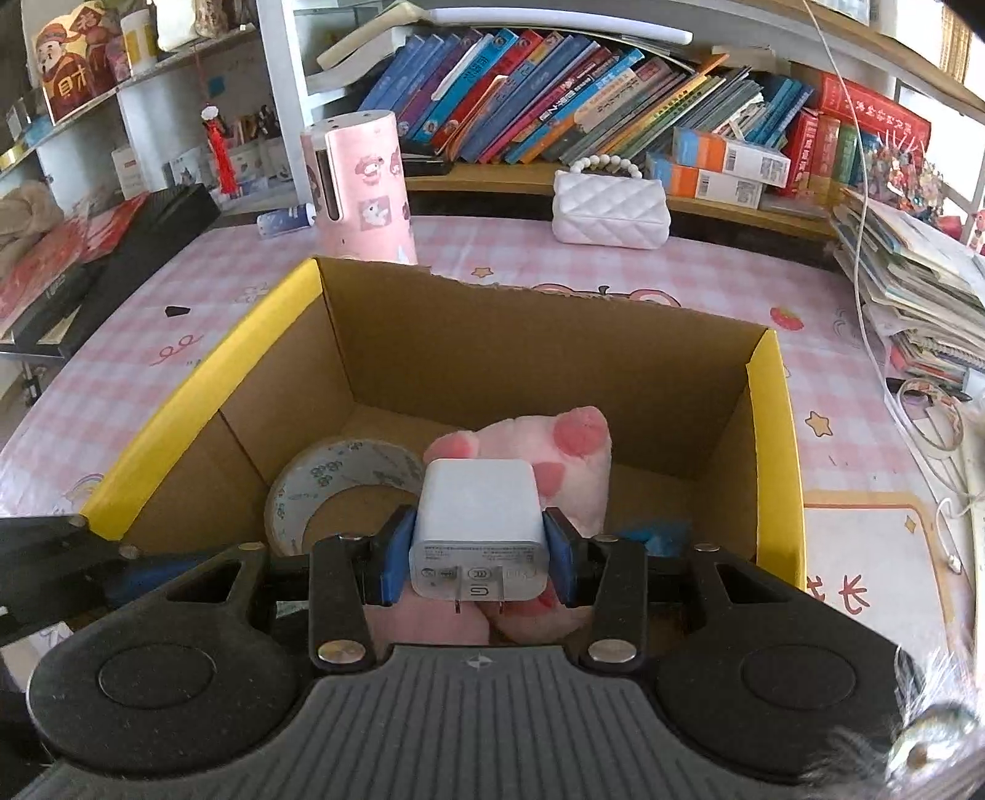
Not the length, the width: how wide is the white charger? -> 3.4 centimeters
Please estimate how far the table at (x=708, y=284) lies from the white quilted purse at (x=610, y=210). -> 12.5 centimeters
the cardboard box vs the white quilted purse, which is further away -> The white quilted purse
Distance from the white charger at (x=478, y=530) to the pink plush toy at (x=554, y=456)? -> 7.8 centimeters
